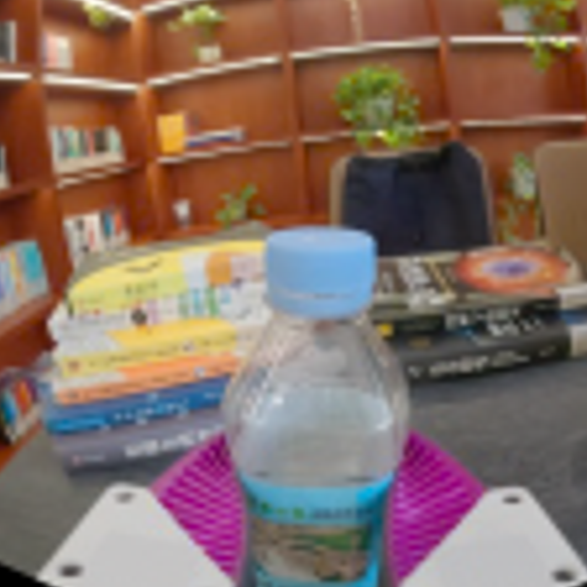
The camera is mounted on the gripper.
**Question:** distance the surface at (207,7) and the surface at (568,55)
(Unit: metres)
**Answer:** 1.97 m

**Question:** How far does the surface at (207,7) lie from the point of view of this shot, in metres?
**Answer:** 1.99 m

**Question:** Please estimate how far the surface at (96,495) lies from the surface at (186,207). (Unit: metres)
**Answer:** 2.46 m

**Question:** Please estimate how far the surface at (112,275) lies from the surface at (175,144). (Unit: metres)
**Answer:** 2.22 m

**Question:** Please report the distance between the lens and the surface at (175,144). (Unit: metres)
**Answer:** 2.38 m

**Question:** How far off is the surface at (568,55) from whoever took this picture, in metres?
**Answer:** 1.89 m

